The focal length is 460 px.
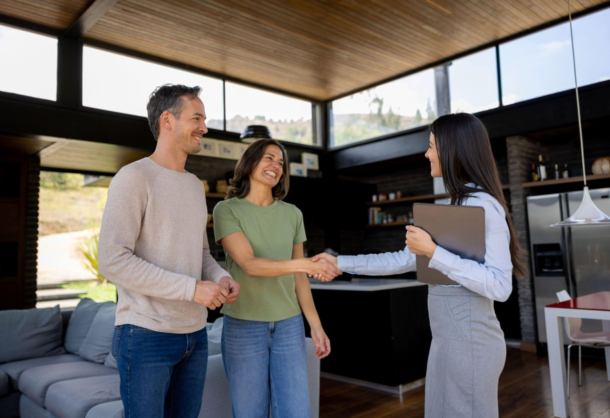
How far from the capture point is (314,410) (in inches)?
104

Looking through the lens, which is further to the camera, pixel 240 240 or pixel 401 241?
pixel 401 241

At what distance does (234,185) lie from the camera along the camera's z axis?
1.88 metres

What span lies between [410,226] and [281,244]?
2.04ft

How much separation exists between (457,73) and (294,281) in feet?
16.4

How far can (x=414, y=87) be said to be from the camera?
6449mm

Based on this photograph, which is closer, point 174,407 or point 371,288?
point 174,407

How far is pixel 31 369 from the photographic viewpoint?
10.9 feet

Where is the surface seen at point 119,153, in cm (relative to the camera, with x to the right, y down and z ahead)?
(-224, -67, 560)

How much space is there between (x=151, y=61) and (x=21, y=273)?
301 cm

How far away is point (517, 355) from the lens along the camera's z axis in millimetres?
5121

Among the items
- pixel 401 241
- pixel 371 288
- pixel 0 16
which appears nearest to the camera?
pixel 371 288

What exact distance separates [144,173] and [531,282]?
511 cm

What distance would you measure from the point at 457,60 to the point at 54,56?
4803mm

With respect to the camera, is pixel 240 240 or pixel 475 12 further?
pixel 475 12

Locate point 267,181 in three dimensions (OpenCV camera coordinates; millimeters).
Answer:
(-147, -107, 1824)

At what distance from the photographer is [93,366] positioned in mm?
3354

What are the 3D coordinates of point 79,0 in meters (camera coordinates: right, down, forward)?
(-2.12, -1.96, 4.35)

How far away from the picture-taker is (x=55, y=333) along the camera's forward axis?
3914 mm

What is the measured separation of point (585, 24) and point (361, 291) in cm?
378

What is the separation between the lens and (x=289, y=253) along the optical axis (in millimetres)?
1841

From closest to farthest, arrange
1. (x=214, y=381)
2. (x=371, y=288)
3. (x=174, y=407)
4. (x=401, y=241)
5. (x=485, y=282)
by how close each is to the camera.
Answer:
(x=485, y=282)
(x=174, y=407)
(x=214, y=381)
(x=371, y=288)
(x=401, y=241)

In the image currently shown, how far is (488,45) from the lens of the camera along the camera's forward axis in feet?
18.6
